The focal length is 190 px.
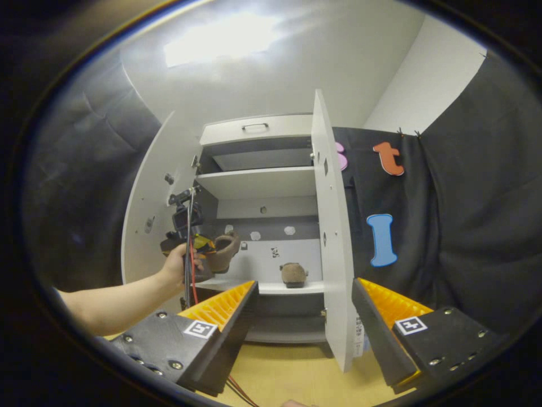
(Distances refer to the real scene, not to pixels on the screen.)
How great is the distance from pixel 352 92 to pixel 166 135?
219.5cm

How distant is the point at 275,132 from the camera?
0.720 m

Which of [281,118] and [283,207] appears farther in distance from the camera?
[283,207]

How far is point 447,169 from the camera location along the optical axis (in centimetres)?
70.3

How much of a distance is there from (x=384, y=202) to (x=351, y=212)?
218 millimetres

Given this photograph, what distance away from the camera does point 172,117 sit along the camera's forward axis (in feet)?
1.627

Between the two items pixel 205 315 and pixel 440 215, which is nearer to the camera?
pixel 205 315

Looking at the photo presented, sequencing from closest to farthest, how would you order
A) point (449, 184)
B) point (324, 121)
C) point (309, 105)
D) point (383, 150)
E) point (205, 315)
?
point (205, 315) < point (324, 121) < point (449, 184) < point (383, 150) < point (309, 105)

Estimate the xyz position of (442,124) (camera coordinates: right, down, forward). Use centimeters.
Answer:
(112.0, -64.7, 69.0)

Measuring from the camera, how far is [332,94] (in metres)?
1.762

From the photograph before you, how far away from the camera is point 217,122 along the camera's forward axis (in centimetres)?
79.5

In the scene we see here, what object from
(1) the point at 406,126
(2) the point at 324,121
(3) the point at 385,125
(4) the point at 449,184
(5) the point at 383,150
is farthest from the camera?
(3) the point at 385,125

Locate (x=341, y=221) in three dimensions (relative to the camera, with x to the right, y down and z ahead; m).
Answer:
(0.116, 0.035, 0.282)

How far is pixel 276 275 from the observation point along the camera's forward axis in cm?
76.2

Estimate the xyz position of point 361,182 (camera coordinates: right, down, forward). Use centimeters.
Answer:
(51.1, -14.2, 93.4)

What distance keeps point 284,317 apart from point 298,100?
7.822 ft

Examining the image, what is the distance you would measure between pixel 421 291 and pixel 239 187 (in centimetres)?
120.2

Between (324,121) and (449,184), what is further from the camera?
(449,184)

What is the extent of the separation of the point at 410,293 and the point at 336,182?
96.1 centimetres

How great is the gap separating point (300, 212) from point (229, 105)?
6.334 ft

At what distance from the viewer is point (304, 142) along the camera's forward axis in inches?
29.52

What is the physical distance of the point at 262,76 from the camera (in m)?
1.541

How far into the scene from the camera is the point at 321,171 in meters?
0.467
